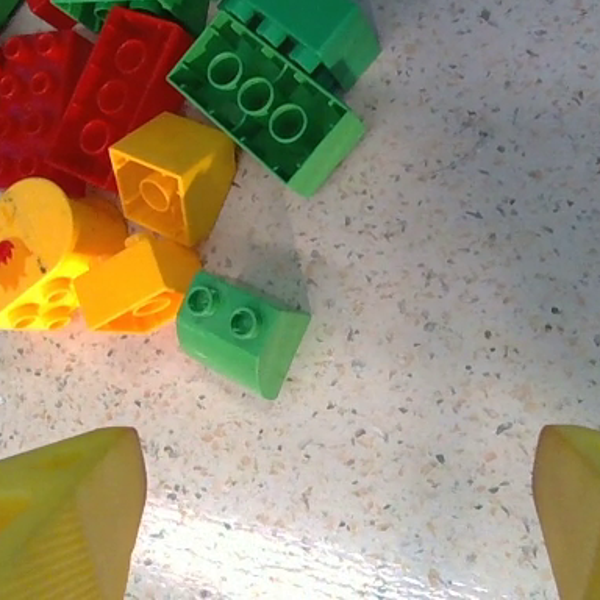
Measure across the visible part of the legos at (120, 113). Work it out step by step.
True size ≈ 6.3 cm
Edges: (90, 181), (163, 19)
Apparent size = √((163 − 90)² + (181 − 19)²) = 178 px
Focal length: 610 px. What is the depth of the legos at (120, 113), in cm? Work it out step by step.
Depth = focal length × true size / apparent size = 610 × 6.3 / 178 = 21.6 cm
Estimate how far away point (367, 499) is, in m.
0.191
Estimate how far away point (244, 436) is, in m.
0.207
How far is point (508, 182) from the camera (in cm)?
19.4
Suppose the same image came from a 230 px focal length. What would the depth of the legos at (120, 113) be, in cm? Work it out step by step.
Depth = focal length × true size / apparent size = 230 × 6.3 / 178 = 8.1 cm
